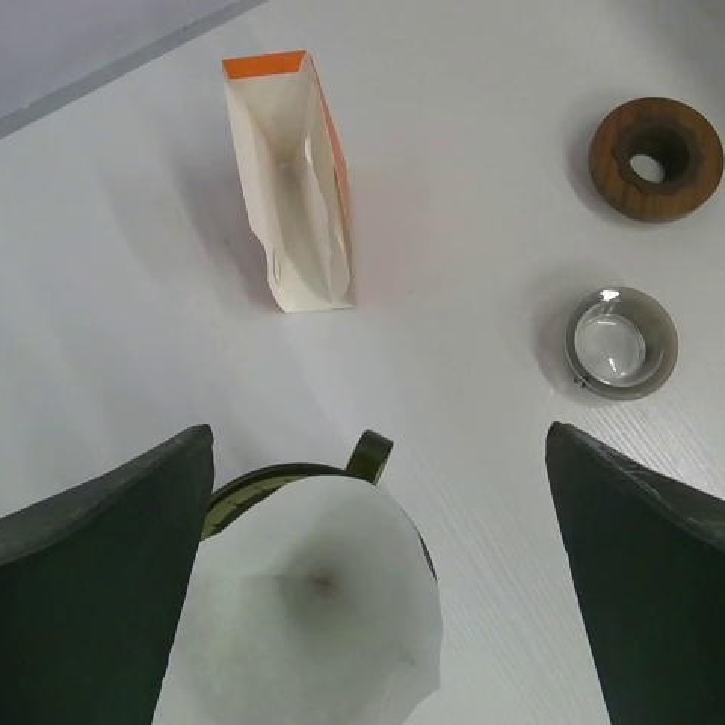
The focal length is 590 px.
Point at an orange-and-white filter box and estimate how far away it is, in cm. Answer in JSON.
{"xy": [268, 154], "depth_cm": 42.0}
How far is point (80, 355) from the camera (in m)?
0.451
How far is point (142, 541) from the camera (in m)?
0.106
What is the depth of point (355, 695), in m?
0.210
